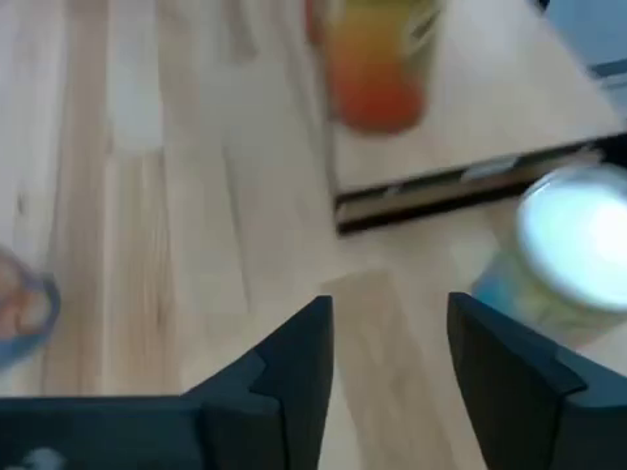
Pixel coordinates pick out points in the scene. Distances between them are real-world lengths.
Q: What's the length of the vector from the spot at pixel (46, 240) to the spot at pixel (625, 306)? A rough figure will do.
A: About 334 mm apart.
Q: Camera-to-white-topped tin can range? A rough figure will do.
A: I'd say 156 mm.
